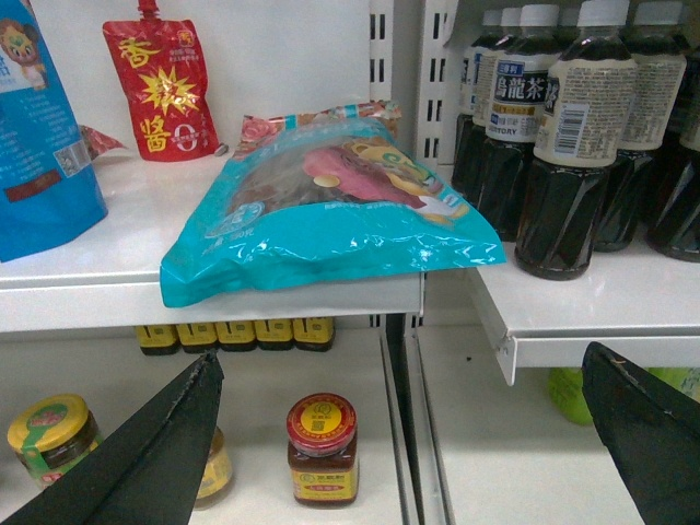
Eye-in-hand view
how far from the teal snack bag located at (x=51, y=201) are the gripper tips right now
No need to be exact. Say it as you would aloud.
three hundred thirty-three millimetres

